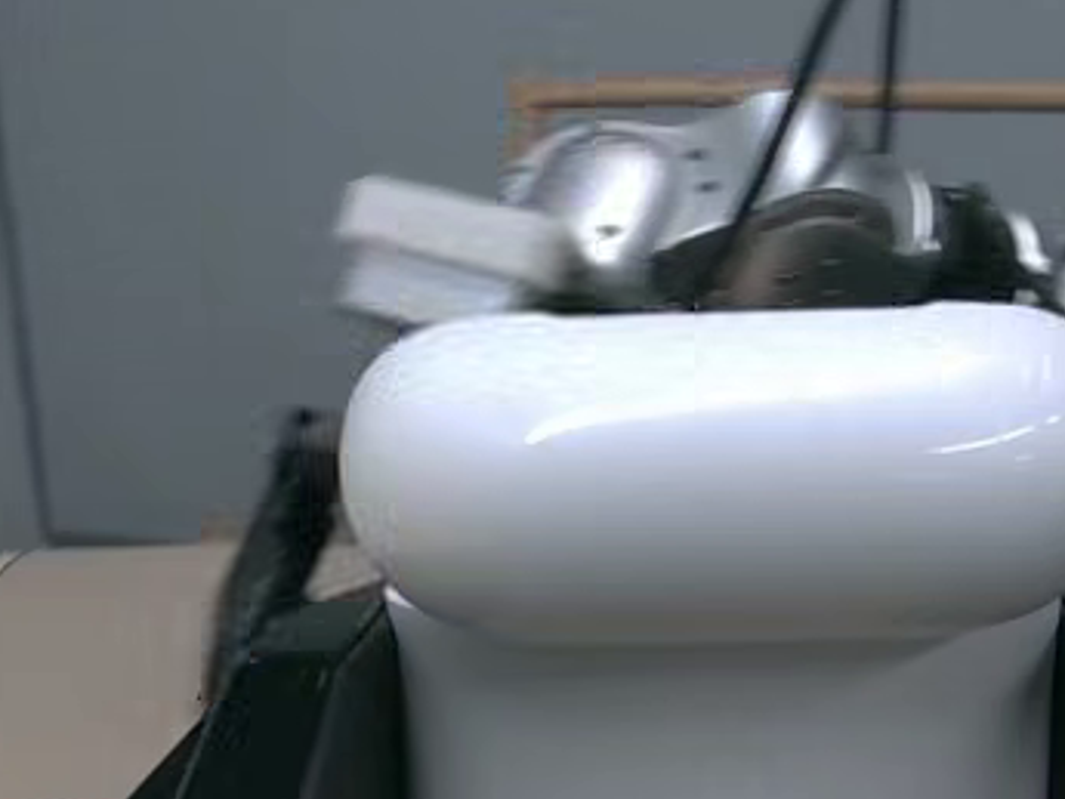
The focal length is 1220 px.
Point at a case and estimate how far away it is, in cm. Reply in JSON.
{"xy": [739, 618], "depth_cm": 8.0}
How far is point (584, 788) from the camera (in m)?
0.090
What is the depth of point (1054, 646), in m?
0.091
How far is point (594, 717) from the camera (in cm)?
8.9
